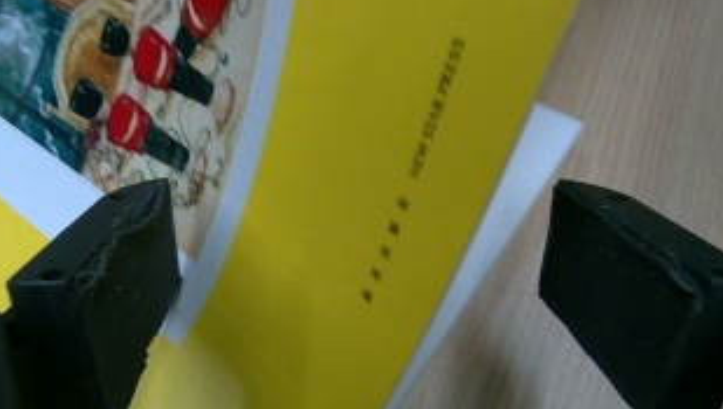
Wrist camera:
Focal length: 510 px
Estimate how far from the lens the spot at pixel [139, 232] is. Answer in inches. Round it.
3 in.
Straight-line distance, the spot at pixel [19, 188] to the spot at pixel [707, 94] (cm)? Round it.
21 cm.
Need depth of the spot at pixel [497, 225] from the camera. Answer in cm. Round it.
14 cm.
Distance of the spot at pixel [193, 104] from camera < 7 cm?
No.
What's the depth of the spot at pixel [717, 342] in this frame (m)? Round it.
0.07 m.
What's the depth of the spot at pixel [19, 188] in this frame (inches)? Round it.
5 in.
